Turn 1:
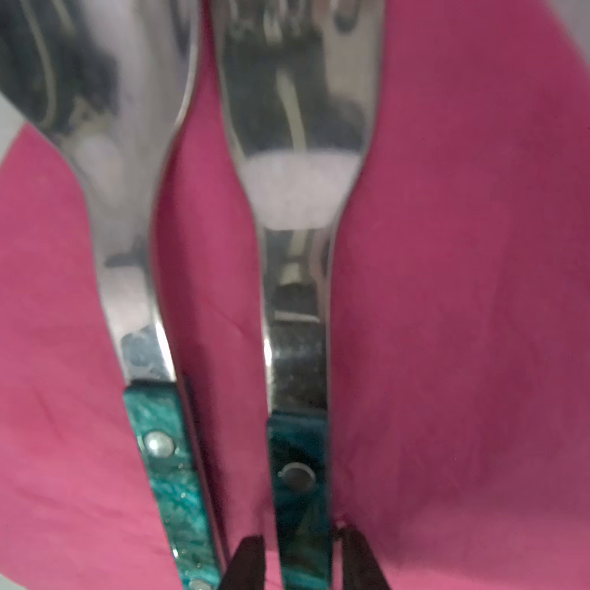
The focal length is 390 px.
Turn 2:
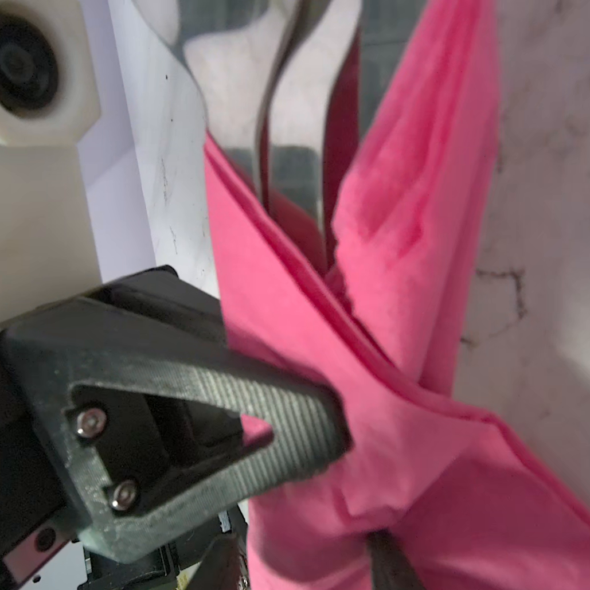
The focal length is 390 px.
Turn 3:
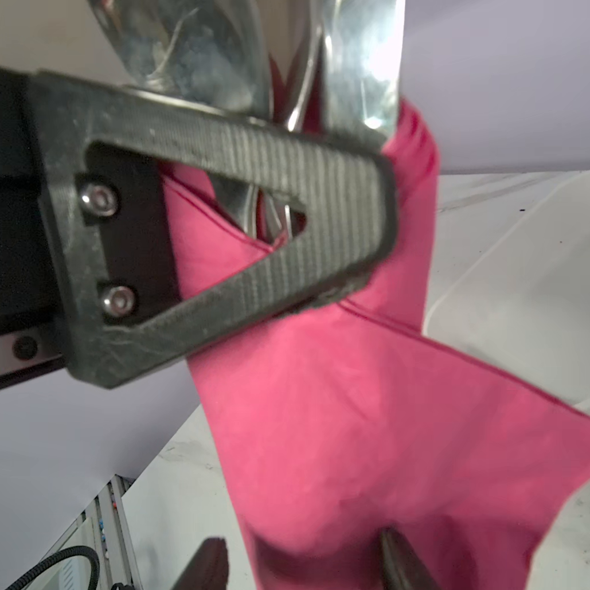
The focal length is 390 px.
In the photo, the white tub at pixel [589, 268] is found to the right of the gripper.
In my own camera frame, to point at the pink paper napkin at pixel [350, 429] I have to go up.
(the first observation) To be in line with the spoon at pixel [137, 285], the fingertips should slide 2.7 cm left.
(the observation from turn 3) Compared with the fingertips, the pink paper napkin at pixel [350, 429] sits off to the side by 1.2 cm right.
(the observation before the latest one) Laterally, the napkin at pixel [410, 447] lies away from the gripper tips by 2.2 cm right.
